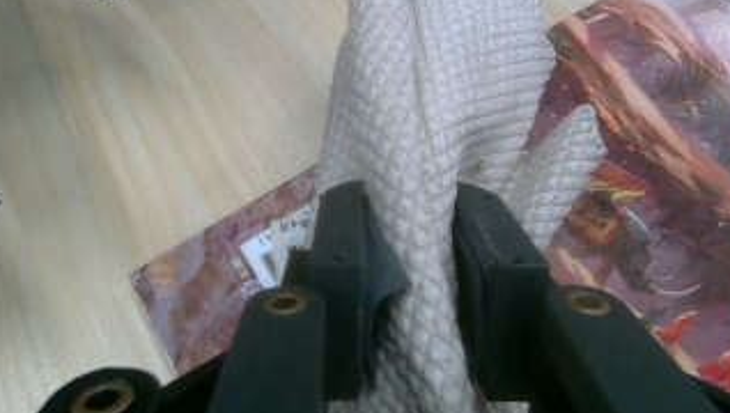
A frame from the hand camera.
depth of pixel <517, 21>
Report lengths in inches. Round it. Answer: around 4 inches
Where in the image can you see the cloth? Answer: <448, 88>
Find a magazine and give the pixel. Answer: <701, 145>
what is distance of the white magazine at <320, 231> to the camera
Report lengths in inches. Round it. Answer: no white magazine in view
